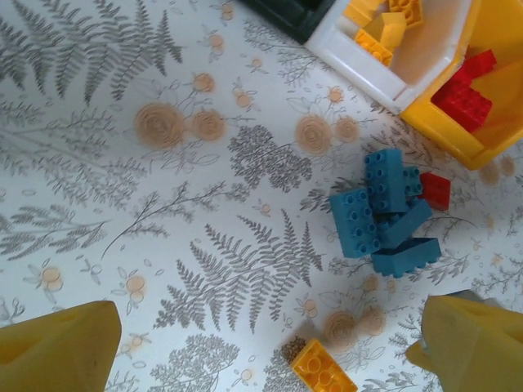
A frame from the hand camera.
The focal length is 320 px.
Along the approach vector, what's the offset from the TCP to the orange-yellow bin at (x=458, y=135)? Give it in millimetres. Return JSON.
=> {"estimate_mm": 265}
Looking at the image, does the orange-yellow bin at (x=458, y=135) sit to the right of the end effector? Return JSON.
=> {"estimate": true}
